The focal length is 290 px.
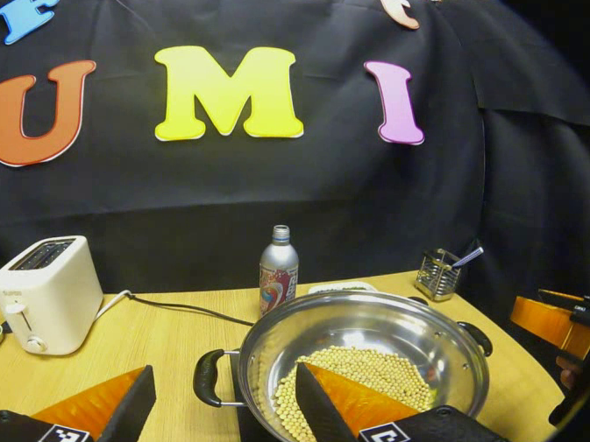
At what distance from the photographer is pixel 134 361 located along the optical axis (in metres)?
0.303

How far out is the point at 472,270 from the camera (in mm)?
740

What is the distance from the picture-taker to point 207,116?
58.2 cm

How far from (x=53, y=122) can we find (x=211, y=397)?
0.697 m

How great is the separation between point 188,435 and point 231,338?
8.04 inches

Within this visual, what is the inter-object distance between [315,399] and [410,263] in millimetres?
791

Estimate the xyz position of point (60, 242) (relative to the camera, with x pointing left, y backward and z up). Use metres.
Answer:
(0.421, -0.377, -0.030)

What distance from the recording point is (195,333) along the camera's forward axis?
39.5 centimetres

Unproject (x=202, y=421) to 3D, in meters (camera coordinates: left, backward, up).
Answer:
(0.089, -0.224, -0.253)

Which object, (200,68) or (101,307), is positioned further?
(200,68)

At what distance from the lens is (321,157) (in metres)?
0.688

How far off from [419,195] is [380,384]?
26.03 inches

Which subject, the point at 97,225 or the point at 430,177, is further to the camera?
the point at 430,177

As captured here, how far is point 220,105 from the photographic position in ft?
1.924

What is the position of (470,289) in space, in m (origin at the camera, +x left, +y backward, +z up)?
(-0.579, -0.750, -0.215)

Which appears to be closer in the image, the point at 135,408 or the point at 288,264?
the point at 135,408

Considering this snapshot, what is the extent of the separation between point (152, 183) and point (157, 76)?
296 mm

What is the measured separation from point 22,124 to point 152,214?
1.462 ft

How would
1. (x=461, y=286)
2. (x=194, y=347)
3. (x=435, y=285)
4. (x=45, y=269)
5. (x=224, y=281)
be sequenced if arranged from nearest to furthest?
(x=45, y=269), (x=194, y=347), (x=435, y=285), (x=224, y=281), (x=461, y=286)

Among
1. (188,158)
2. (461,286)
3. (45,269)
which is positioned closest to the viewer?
(45,269)

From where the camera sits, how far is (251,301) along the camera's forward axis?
0.506 metres

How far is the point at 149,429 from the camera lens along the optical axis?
0.193m

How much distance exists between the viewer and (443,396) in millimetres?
220
